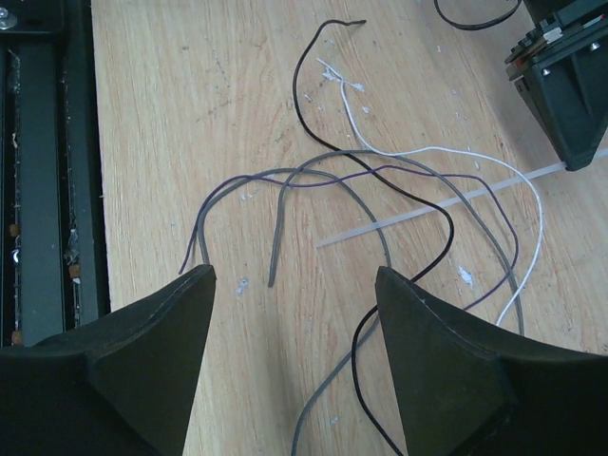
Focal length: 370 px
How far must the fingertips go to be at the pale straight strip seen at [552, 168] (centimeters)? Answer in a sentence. The distance from the fingertips to the pale straight strip seen at [552, 168] is 32.5 cm.
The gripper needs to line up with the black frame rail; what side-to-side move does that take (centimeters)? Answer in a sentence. The lateral shift required before the jaws line up with the black frame rail is 13.9 cm left.
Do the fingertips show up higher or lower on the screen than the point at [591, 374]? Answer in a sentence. The fingertips are higher in the camera image.
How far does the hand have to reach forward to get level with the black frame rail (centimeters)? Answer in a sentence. The remaining forward travel before the fingers are even with the black frame rail is 3.0 cm.
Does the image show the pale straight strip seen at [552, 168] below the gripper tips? No.
